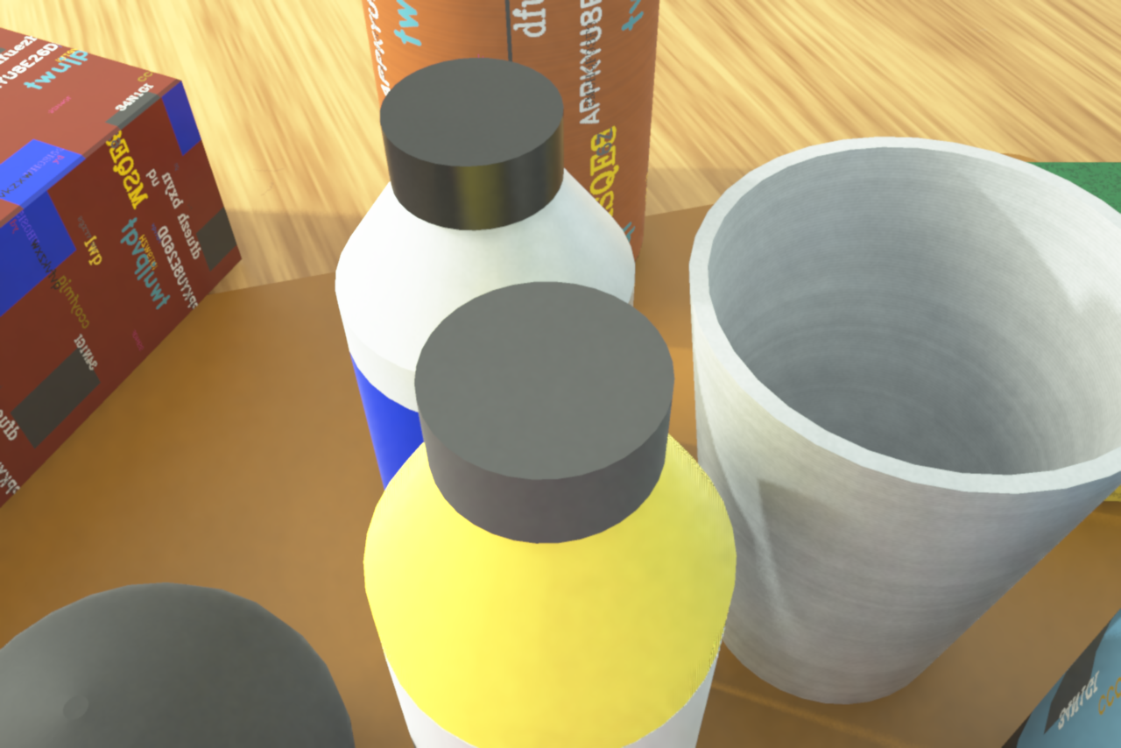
> I want to know how far the surface at column 286, row 146 is from the bottle near column 549, row 535. Measure in inches. A rough figure will do. Number only.
11
> Measure the straight-line distance from the surface at column 406, row 477 to the surface at column 808, row 617. Measure in inches. A rough figure will do. Number only.
3
> What is the depth value of the surface at column 172, row 321 (inches)? A rough figure will do. Number only.
11
> Could you check if the bottle near column 549, row 535 is closer to the camera than 7.5 inches? Answer yes or no.
yes
> In terms of distance from the camera, does the surface at column 406, row 477 exceed the cup near column 909, row 363? Answer yes or no.
no
> From the camera, how far is the surface at column 67, row 20 (inches)? A rough figure will do. Number only.
16
> distance camera the surface at column 137, row 167
Measure in inches. A rough figure will do. Number only.
10
